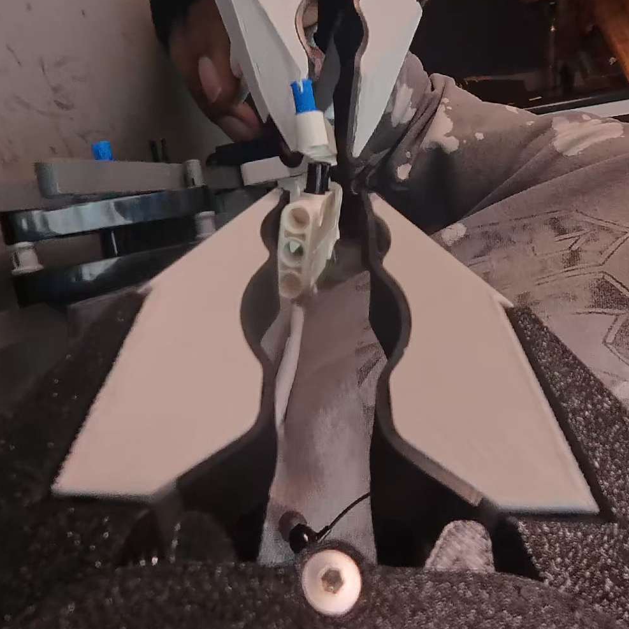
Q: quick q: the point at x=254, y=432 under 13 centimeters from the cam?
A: Yes.
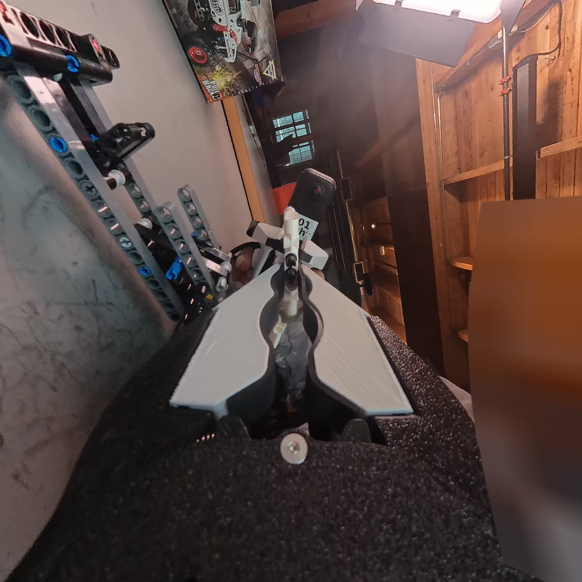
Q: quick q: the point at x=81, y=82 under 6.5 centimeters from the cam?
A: No.
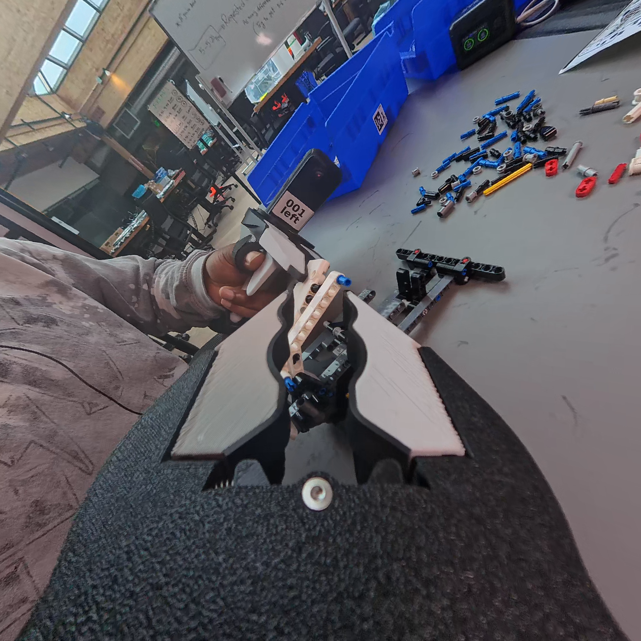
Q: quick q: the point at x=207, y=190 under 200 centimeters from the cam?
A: No.
